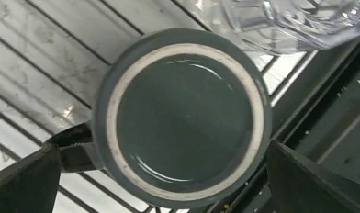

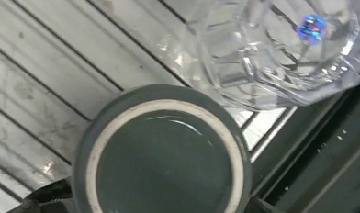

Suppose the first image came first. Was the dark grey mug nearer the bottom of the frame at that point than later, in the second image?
no
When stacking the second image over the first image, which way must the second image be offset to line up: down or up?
up
